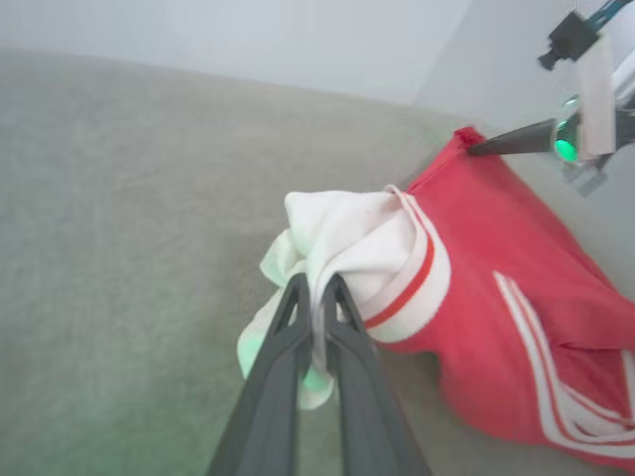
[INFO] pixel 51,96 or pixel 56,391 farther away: Pixel 51,96.
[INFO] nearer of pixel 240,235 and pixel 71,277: Pixel 71,277.
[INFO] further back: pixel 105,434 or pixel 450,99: Pixel 450,99.
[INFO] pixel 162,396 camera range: 121 millimeters.
